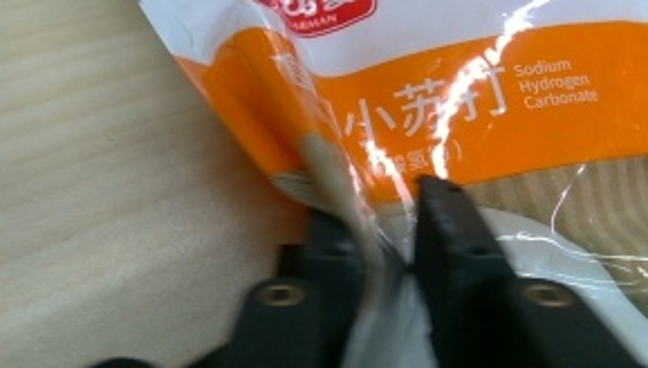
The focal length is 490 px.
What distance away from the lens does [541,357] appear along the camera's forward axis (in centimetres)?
5.7

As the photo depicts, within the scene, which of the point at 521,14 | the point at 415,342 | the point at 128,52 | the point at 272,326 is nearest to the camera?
the point at 272,326

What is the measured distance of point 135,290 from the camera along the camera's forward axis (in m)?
0.109

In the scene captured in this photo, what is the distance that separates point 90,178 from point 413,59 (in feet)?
0.263

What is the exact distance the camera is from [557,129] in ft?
0.325

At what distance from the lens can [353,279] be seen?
0.078 metres

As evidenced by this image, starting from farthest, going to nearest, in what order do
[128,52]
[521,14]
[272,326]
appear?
[128,52] → [521,14] → [272,326]

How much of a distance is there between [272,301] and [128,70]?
9.1 cm

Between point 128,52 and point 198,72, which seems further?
point 128,52

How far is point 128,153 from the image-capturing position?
12.2cm

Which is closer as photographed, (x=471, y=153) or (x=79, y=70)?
(x=471, y=153)

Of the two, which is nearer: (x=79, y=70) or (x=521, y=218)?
(x=521, y=218)

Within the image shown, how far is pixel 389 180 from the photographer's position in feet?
0.322

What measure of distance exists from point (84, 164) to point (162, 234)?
26 mm

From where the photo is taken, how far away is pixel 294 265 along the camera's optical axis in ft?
0.266

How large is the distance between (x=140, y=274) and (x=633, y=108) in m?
0.119

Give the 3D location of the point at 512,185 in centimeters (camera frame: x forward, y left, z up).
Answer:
(9.9, -3.9, 0.0)

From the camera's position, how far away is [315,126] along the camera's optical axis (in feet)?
0.291

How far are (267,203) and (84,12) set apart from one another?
7.6 centimetres

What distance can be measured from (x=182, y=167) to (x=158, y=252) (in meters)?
0.022

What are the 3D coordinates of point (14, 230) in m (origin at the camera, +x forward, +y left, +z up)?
(0.110, 0.069, -0.010)

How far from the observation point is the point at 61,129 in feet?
0.401

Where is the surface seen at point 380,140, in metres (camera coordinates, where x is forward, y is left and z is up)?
(0.100, -0.012, 0.009)
